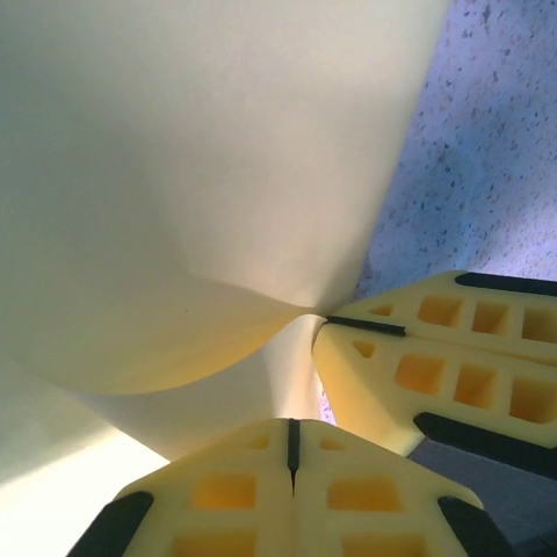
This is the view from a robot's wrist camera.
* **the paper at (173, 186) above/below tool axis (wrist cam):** up by 2.0 inches
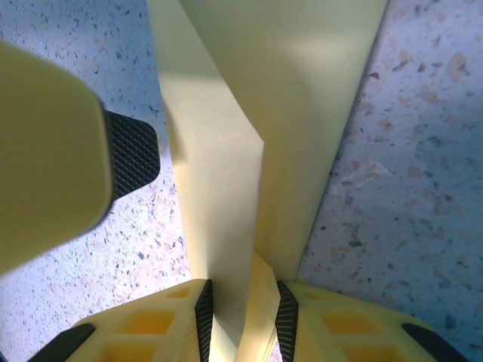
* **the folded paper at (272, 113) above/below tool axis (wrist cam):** up by 2.1 inches
